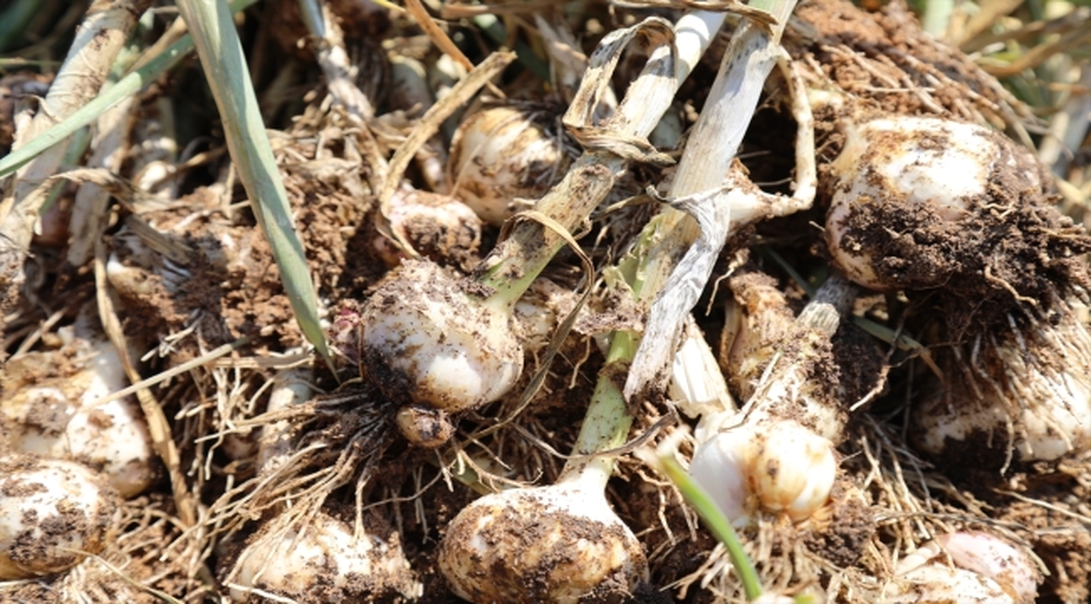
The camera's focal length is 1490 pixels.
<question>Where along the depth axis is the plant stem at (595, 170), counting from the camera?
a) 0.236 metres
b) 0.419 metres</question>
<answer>b) 0.419 metres</answer>
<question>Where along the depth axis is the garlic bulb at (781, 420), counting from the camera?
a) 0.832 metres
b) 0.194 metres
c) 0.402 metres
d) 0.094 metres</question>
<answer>c) 0.402 metres</answer>
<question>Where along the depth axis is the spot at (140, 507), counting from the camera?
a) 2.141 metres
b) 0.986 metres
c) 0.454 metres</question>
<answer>c) 0.454 metres</answer>
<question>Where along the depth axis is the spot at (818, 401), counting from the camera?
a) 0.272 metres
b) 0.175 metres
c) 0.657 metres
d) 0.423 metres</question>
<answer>d) 0.423 metres</answer>
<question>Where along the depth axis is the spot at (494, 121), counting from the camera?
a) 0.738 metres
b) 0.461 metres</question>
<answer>b) 0.461 metres</answer>
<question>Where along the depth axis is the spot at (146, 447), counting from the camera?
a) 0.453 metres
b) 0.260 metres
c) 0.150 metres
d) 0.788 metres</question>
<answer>a) 0.453 metres</answer>
